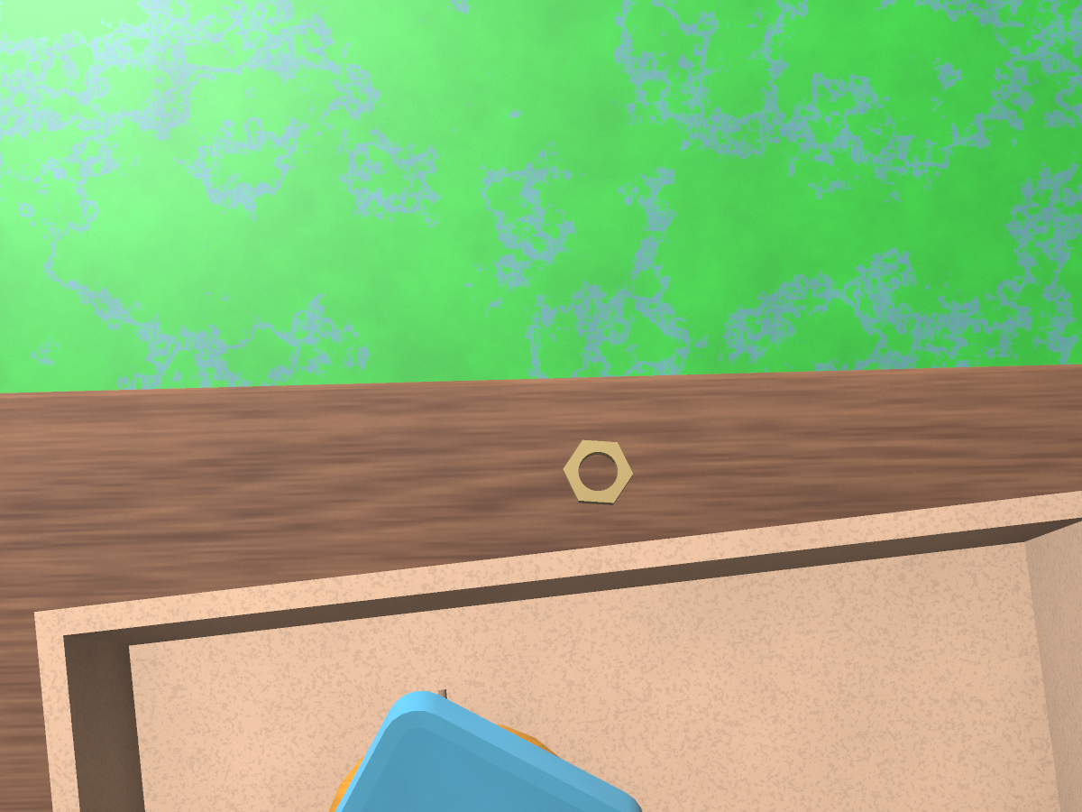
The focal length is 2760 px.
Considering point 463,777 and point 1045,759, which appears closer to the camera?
point 463,777

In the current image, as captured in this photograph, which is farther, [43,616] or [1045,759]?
[1045,759]

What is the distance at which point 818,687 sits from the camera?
0.871 metres

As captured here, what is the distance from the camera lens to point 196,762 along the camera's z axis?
2.852 ft

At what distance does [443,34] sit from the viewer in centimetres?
161.0

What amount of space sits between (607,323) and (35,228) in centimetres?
33.5

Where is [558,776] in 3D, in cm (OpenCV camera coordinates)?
(0.5, 10.2, 75.8)

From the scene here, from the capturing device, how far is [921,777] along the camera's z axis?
868 millimetres

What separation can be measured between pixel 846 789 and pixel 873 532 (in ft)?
0.453

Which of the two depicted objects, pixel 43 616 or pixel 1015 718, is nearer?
pixel 43 616

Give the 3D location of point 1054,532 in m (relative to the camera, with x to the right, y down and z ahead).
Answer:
(0.153, 0.038, 0.823)

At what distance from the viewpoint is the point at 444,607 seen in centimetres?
86.3

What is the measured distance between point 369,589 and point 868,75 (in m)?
0.914

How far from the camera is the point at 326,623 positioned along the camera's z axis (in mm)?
874

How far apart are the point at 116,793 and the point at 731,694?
19.5cm

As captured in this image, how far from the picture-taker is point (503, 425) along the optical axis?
0.884 meters

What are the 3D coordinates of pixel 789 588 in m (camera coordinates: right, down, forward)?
(0.079, 0.058, 0.874)

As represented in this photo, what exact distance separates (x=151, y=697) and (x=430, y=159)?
770 mm

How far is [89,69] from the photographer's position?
160.9 centimetres

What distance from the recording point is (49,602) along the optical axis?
87.8cm

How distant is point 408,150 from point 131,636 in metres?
0.822
